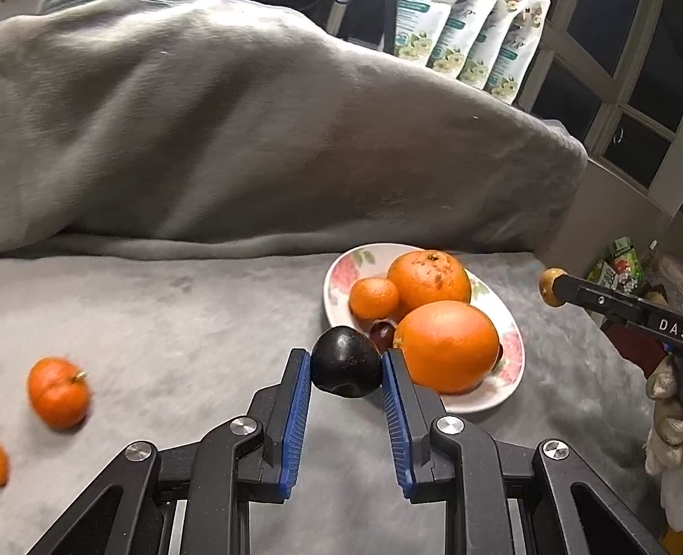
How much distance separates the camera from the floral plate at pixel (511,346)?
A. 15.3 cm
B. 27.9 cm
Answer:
B.
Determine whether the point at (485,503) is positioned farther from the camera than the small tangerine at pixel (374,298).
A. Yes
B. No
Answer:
B.
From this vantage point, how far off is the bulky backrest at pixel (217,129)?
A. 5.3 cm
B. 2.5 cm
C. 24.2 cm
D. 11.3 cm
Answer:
C.
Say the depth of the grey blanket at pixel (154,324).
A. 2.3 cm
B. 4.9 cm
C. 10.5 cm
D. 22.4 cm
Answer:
D.
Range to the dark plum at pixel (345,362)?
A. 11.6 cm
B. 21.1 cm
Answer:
A.
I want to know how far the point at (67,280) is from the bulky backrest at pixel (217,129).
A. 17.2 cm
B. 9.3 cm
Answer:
A.
